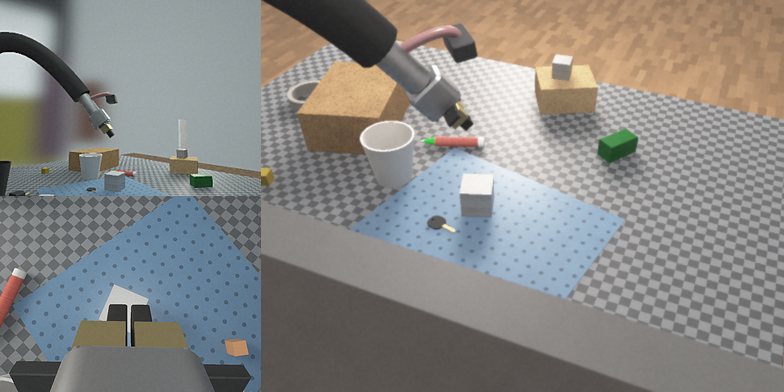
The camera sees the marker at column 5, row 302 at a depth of 25.7 centimeters.
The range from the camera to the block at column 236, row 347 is 25.7 centimeters.
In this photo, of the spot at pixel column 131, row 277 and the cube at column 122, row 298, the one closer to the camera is the cube at column 122, row 298.
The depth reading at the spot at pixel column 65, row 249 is 28.9 centimeters.
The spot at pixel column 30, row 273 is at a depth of 28.1 centimeters.
